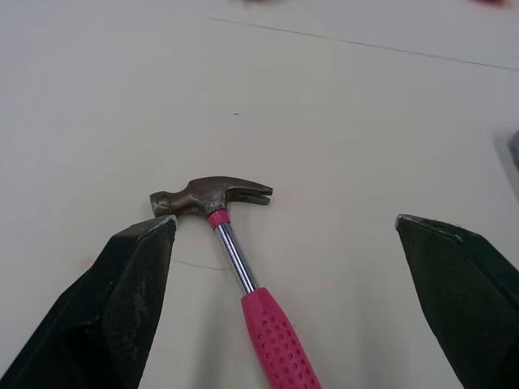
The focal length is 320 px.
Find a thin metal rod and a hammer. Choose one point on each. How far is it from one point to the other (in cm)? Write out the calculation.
Thin metal rod: at (224, 230), depth ≈ 18.3 cm
Hammer: at (206, 196), depth ≈ 19.1 cm
Offset across the image ≈ 2.3 cm
Depth offset = 19.1 - 18.3 = 0.8 cm
Distance = sqrt(offset across the image^2 + depth offset^2) = sqrt(2.3^2 + 0.8^2) = 2.4 cm
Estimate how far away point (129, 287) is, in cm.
6.5
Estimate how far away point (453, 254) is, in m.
0.073
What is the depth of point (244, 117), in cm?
24.7
